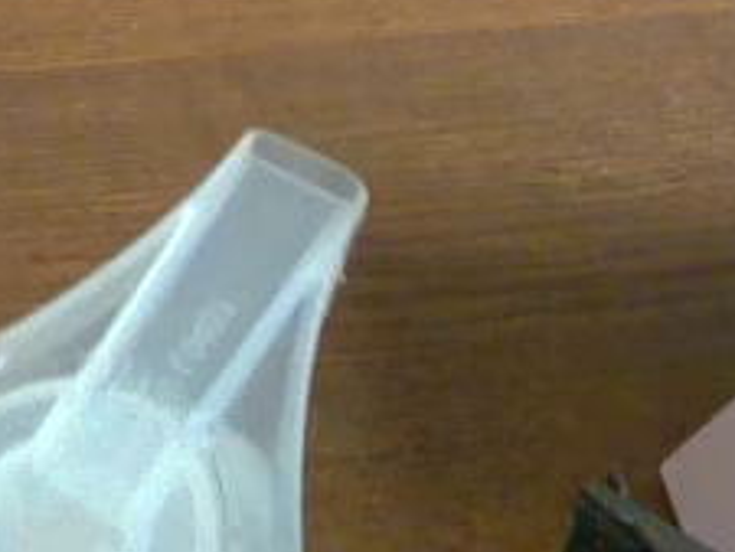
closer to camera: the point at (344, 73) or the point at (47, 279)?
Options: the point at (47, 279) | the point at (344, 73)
the point at (47, 279)
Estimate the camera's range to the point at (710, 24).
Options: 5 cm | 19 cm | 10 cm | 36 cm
36 cm
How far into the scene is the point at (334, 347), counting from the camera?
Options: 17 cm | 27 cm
27 cm
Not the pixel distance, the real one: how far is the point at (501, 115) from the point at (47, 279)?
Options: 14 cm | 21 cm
14 cm
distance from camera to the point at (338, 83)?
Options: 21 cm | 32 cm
32 cm
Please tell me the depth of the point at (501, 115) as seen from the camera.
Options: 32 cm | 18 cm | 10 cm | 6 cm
32 cm
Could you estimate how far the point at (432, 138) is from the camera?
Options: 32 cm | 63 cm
32 cm
